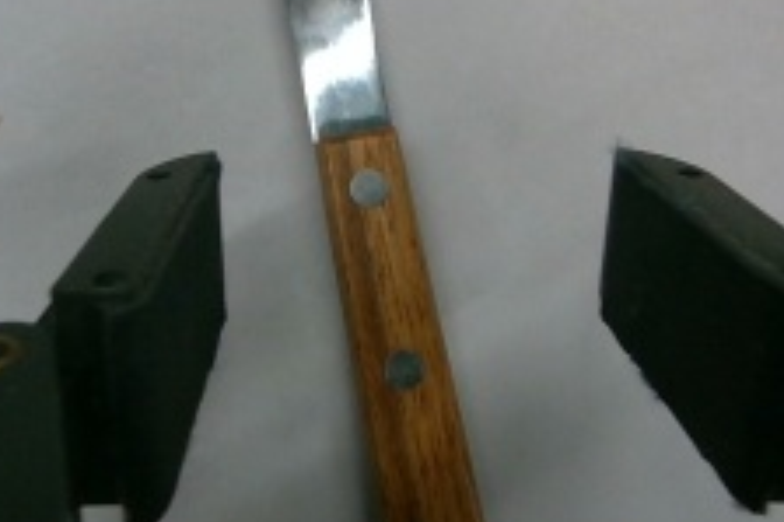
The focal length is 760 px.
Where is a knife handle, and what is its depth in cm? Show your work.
Pixel: (400, 369)
Edges: (355, 366), (441, 348)
Size in the image = √((441 − 355)² + (366 − 348)²) = 88 px
Real size ≈ 1.3 cm
Depth = focal length × real size / size in the image = 760 × 1.3 / 88 = 11.2 cm
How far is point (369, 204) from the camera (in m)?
0.119
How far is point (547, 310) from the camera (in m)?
0.126
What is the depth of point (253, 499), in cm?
11.6
